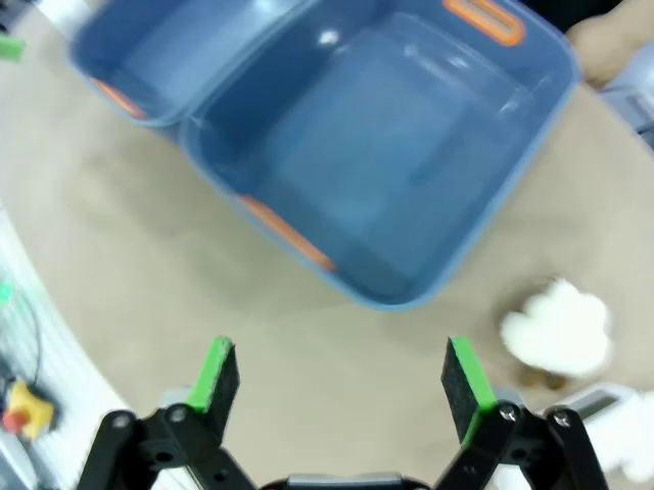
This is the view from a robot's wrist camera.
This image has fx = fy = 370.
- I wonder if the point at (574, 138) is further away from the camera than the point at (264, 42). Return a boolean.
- true
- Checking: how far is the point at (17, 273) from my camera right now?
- 53.0 centimeters
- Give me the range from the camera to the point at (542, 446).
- 8.4 centimeters
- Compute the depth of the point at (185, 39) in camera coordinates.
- 36.7 centimeters
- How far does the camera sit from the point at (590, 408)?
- 23.1 centimeters
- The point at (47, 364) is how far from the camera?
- 49.6 centimeters
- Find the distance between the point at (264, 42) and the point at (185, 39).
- 19.8 centimeters
